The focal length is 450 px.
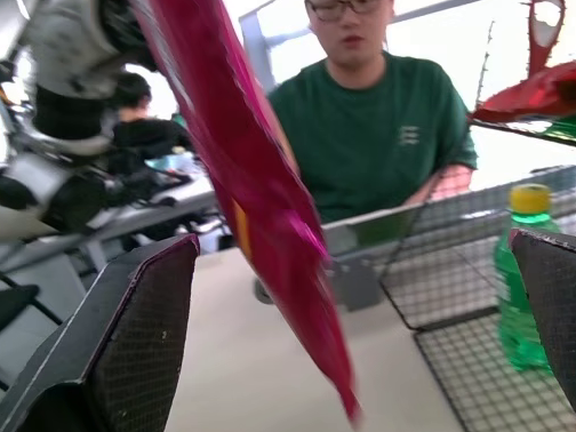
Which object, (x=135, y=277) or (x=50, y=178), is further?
(x=50, y=178)

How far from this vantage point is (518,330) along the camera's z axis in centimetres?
37.0

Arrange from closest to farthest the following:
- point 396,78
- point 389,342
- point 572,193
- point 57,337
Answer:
point 57,337
point 389,342
point 572,193
point 396,78

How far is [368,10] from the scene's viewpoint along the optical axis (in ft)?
2.67

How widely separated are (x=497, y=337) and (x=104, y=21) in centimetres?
42.4

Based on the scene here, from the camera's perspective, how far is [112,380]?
0.205 ft

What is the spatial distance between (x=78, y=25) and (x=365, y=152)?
67.5cm

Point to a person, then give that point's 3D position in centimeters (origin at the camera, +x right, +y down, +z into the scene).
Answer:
(370, 125), at (16.5, -18.1, 89.4)

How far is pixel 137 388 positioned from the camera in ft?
0.23

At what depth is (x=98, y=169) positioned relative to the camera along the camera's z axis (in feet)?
1.28

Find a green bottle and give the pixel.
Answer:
[521, 285]

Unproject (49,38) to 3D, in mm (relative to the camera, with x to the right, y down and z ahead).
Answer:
(-152, -113, 296)

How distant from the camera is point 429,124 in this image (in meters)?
0.89

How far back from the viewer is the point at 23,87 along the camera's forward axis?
0.35m

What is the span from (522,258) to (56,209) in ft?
1.19

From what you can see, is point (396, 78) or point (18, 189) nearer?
point (18, 189)

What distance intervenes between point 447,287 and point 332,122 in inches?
18.49

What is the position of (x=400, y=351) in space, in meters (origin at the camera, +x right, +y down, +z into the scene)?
(0.113, 0.136, 0.445)

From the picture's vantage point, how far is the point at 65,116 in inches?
13.58
